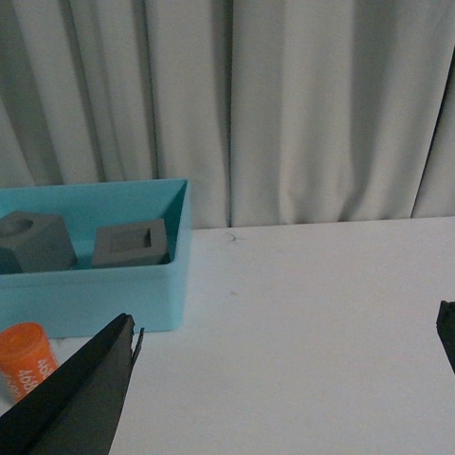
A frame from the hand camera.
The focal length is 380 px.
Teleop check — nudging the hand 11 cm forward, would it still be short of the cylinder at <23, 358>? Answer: Yes
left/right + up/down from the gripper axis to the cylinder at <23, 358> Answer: 19.8 cm left, 18.9 cm down
